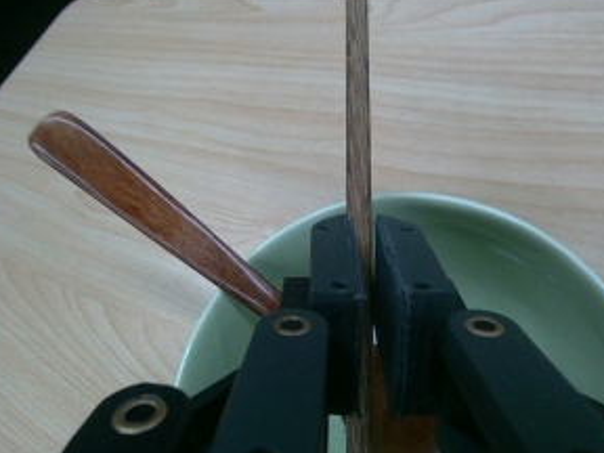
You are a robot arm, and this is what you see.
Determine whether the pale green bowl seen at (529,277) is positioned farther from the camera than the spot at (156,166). nope
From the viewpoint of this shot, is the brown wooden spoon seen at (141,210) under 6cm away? nope
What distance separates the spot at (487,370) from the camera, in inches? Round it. 2
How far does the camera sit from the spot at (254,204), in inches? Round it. 9
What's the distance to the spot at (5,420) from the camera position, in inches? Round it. 9
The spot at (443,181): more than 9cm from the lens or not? yep
